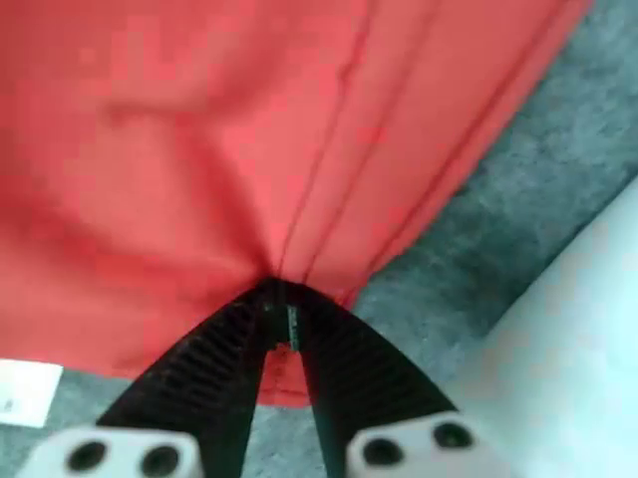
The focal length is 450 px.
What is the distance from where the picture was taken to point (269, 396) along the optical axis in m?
0.136

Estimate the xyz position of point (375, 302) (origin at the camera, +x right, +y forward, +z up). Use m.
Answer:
(0.017, 0.123, -0.019)

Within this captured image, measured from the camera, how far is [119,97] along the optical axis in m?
0.105

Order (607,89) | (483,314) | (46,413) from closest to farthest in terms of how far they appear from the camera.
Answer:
(607,89), (483,314), (46,413)

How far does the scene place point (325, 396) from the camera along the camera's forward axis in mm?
91

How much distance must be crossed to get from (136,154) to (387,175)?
0.061 metres

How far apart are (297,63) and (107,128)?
48 mm

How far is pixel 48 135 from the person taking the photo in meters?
0.110

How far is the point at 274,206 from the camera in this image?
11.2 centimetres

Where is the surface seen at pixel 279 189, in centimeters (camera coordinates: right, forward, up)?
(-0.8, 11.0, 1.1)

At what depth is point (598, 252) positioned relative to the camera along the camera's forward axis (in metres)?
0.100

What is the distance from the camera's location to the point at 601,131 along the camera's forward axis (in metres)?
0.097

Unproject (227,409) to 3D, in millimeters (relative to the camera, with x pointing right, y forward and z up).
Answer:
(-16, 86, -34)

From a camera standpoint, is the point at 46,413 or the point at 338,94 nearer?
the point at 338,94

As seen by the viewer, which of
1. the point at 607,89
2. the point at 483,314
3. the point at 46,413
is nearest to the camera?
the point at 607,89

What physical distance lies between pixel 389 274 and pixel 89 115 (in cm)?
8.3

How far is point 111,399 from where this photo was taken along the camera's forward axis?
0.152 meters

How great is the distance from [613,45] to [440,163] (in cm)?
4.0

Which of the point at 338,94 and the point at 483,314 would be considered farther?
the point at 483,314

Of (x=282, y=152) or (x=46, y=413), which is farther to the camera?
(x=46, y=413)

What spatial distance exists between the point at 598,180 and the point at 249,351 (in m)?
0.087

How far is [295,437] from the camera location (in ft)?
0.501

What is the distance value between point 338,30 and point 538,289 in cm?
7.7
